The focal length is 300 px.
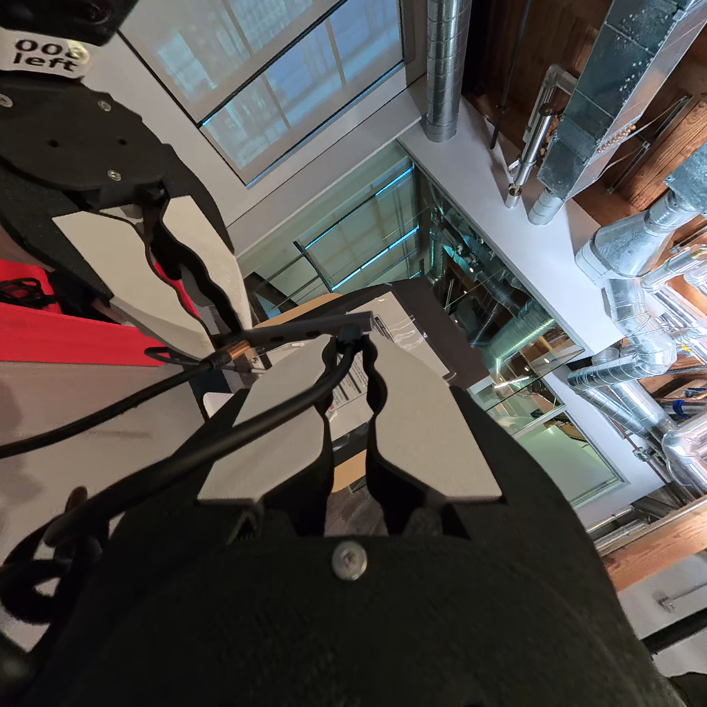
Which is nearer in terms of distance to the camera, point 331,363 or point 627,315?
point 331,363

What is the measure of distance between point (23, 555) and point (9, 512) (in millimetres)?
44

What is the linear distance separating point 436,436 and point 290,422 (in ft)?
0.131

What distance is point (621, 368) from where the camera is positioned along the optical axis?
2.476 metres

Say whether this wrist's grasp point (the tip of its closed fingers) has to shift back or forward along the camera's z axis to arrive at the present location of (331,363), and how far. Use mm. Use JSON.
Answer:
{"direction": "back", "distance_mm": 23}

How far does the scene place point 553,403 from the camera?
3788 mm

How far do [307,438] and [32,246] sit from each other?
0.484 feet

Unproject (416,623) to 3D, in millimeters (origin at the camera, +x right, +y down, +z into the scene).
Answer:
(9, 39, 43)

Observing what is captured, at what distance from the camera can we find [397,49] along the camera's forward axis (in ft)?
9.469

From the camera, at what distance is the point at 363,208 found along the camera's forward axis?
14.845ft

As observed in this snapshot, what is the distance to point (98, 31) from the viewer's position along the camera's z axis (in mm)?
121

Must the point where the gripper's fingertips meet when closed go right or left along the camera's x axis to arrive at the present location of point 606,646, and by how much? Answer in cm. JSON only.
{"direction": "right", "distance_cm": 3.9}

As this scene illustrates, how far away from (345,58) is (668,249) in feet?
10.689

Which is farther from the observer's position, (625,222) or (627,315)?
(627,315)

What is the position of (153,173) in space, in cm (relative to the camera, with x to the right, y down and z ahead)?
(-11.0, -9.9, 16.3)

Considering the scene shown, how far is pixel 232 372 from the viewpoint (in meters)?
0.733

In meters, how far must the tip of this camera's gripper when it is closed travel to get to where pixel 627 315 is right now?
2.954

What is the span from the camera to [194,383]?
584 millimetres

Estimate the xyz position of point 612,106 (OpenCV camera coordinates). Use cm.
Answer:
(137.5, -131.2, 157.7)

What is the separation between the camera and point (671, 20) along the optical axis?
1201 mm

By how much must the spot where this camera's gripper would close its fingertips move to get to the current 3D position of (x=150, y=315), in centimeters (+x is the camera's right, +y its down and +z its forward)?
(-9.9, -1.2, 0.1)

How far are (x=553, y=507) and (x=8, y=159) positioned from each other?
224 mm

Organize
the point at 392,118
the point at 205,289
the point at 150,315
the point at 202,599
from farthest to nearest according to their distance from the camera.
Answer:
the point at 392,118, the point at 205,289, the point at 150,315, the point at 202,599

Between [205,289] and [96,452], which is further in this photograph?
[96,452]

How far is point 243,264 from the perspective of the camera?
3664 millimetres

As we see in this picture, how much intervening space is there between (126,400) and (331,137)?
383.8 cm

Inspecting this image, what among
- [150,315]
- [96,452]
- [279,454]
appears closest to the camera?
[279,454]
